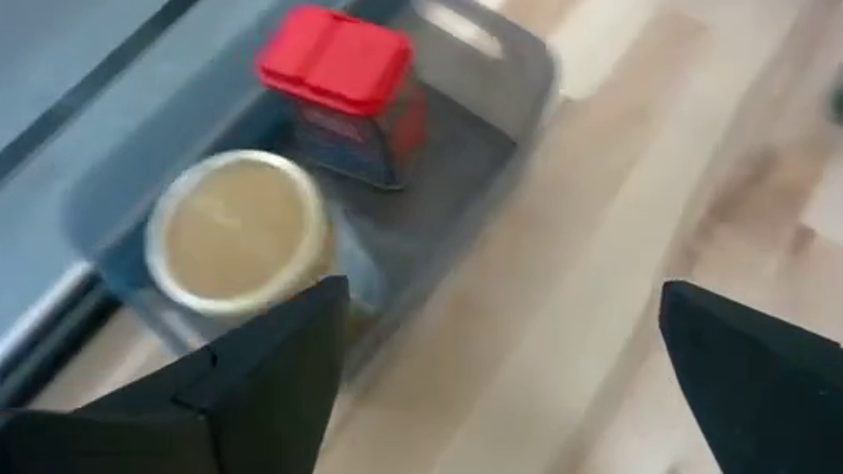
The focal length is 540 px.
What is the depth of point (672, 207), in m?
0.294
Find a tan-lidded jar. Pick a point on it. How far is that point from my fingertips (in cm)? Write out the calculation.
Where the fingertips would meet: at (507, 301), depth: about 11.0 cm
Tan-lidded jar: at (238, 227), depth: about 18.7 cm
Forward = object depth - fingertip depth = 18.7 - 11.0 = 7.7 cm
Right of the fingertips: about -8.7 cm
Down from the fingertips: about -1.2 cm
Total distance = sqrt(forward^2 + right^2 + down^2) = sqrt(7.7^2 + (-8.7)^2 + (-1.2)^2) = 11.7 cm
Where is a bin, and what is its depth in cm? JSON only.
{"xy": [470, 168], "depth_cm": 31.1}
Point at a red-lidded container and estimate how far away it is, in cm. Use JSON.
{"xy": [337, 70], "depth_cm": 23.7}
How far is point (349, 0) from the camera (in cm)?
27.4
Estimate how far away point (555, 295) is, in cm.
28.0
